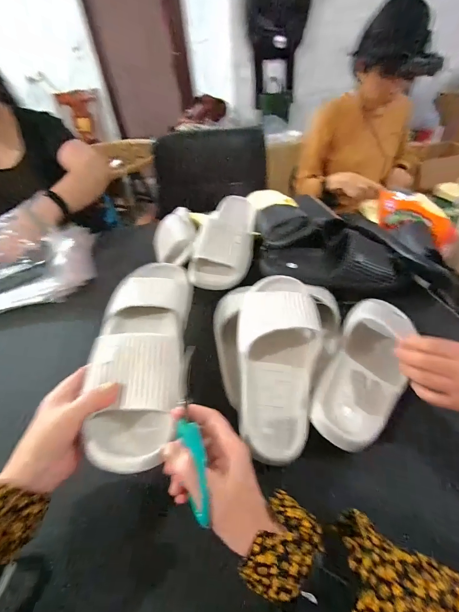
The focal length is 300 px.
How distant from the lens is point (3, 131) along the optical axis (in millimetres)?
896

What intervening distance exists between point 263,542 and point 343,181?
1.074 m

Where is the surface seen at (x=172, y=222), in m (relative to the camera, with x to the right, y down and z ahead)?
(-0.133, -0.194, 0.697)

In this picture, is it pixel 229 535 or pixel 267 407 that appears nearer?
pixel 229 535

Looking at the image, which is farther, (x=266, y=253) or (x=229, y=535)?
(x=266, y=253)

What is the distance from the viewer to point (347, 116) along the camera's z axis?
3.539ft

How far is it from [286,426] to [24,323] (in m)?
0.783

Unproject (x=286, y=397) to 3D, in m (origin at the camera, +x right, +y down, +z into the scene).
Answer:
(0.076, 0.122, 0.397)

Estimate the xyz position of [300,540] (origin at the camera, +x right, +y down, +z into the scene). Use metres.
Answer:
(0.061, 0.201, 0.252)

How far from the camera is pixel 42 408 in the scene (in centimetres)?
31.6

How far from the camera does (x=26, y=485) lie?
270 millimetres

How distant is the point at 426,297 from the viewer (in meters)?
0.611

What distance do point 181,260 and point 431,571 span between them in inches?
22.00

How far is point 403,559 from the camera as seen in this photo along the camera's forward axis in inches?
9.73

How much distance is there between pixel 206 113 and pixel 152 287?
7.810 feet

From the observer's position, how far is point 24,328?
823 millimetres

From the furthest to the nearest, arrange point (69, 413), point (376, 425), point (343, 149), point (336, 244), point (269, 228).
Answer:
1. point (343, 149)
2. point (269, 228)
3. point (336, 244)
4. point (376, 425)
5. point (69, 413)

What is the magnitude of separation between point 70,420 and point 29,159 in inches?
41.82

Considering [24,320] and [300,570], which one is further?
[24,320]

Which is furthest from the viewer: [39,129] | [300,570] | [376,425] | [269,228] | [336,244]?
[39,129]

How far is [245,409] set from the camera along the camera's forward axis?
38.0cm

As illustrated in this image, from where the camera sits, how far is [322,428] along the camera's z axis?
14.70 inches

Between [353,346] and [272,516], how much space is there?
0.268m
